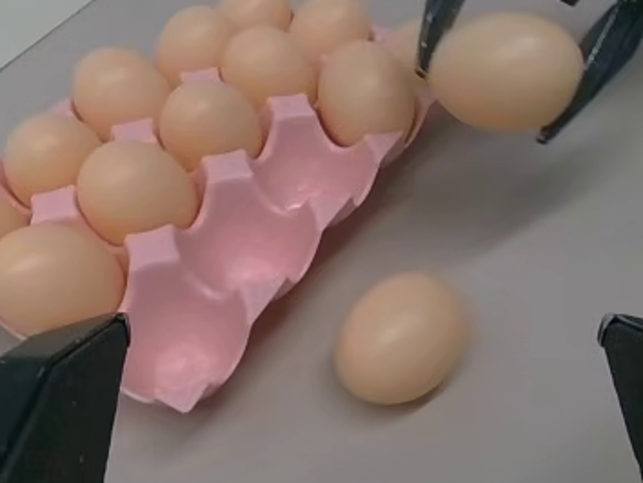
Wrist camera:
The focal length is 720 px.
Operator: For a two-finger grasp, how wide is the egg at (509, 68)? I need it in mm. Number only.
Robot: 48
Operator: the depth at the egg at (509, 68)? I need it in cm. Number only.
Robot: 22.2
